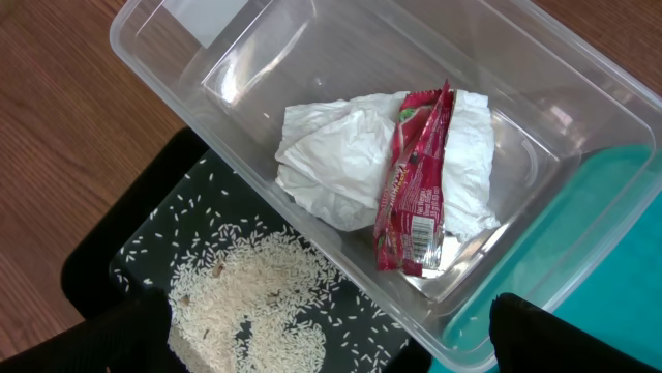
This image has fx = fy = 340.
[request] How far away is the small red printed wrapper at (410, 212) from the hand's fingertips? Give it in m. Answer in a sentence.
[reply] The separation between the fingertips and the small red printed wrapper at (410, 212) measures 0.156m.
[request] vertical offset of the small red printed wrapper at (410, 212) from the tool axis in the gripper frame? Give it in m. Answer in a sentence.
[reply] The TCP, moving up or down in the gripper frame to center on the small red printed wrapper at (410, 212), needs to go 0.049m down.
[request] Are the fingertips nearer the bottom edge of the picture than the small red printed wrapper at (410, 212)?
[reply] Yes.
